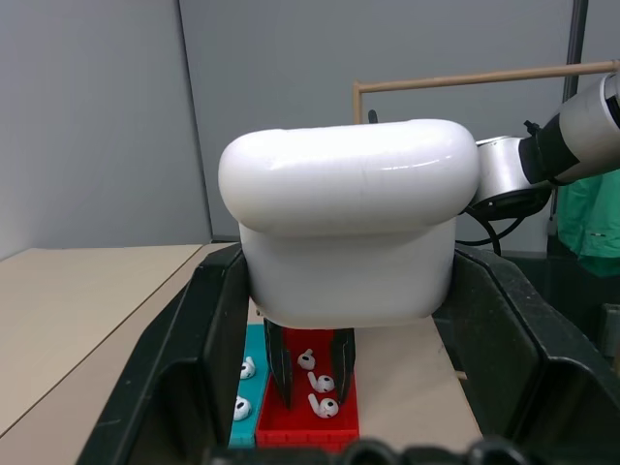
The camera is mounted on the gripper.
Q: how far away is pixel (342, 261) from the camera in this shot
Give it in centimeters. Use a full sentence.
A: From where the picture was taken, pixel (342, 261) is about 8 cm away.
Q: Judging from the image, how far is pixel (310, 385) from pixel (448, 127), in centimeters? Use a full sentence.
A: A string stretched from pixel (310, 385) to pixel (448, 127) would measure 28 cm.
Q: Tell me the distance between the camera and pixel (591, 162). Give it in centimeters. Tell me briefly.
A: The scene depth at pixel (591, 162) is 29 cm.
